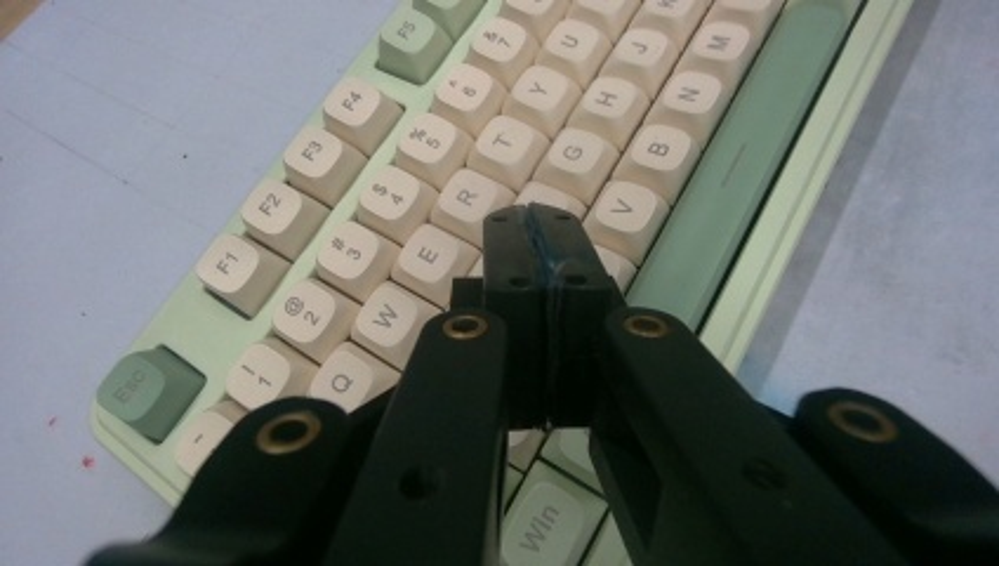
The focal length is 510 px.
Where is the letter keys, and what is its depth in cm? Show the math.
Pixel: (472, 201)
Endpoints: (456, 235), (487, 177)
Size in the image = √((487 − 456)² + (235 − 177)²) = 66 px
Real size ≈ 1.8 cm
Depth = focal length × real size ÷ size in the image = 510 × 1.8 ÷ 66 = 13.9 cm
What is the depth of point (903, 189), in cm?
14.2
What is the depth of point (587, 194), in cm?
13.2
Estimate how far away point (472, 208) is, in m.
0.13
